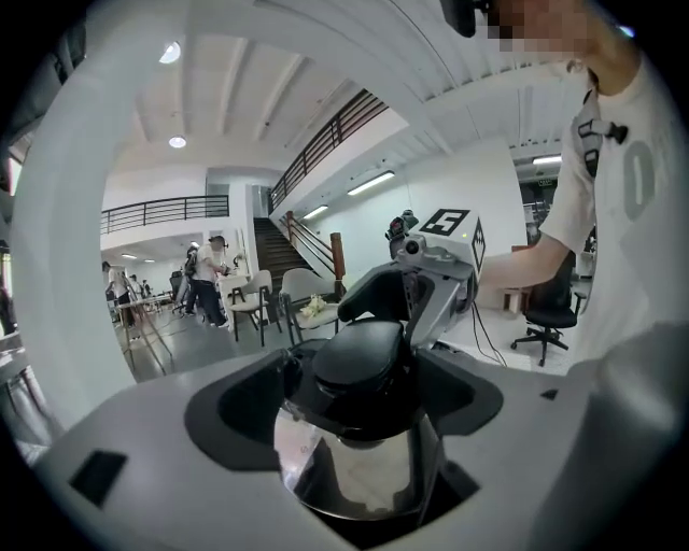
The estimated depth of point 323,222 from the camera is 5.09 meters.
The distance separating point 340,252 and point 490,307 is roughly 2.79 meters.
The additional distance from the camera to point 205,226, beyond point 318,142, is 1.17 meters.
